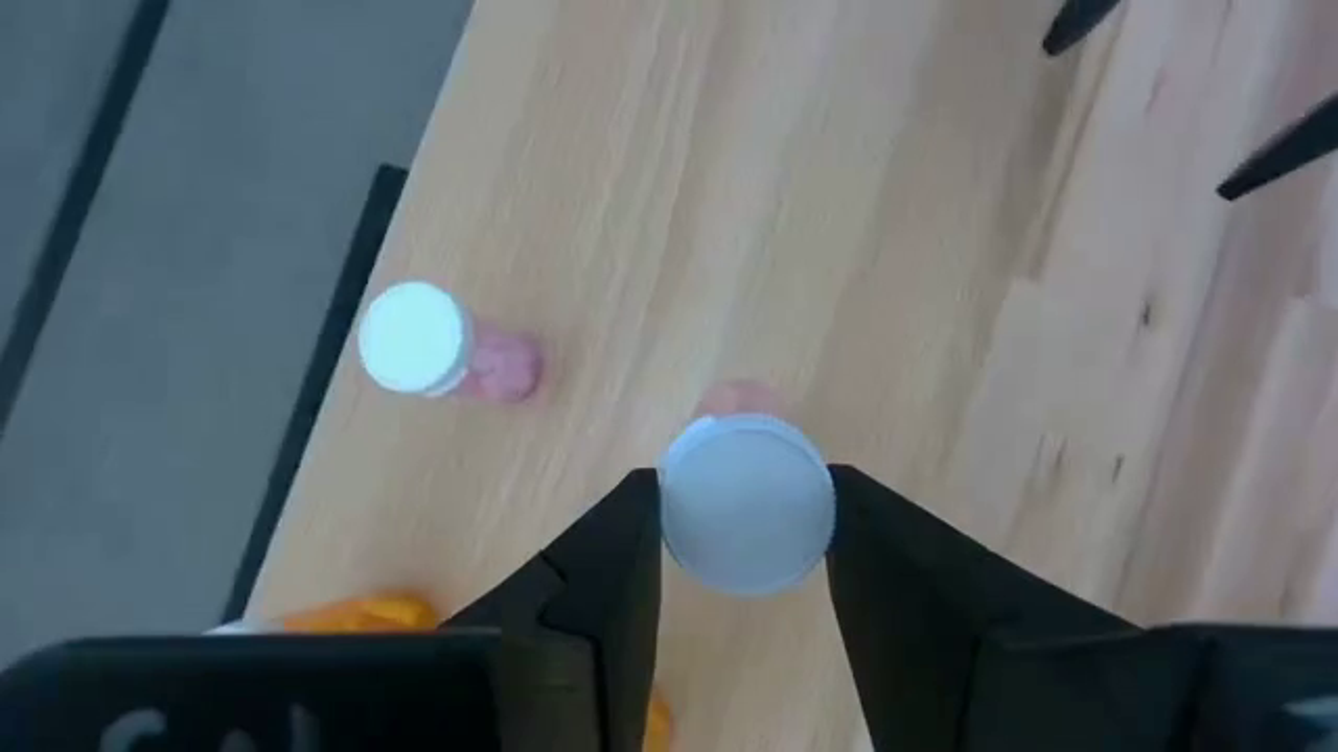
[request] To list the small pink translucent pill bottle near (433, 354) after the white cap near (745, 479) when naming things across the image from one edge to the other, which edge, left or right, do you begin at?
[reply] right
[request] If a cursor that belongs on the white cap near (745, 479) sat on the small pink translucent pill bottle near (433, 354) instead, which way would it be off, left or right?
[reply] left
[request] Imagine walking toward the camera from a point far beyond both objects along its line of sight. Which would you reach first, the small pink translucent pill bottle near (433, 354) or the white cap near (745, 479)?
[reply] the small pink translucent pill bottle
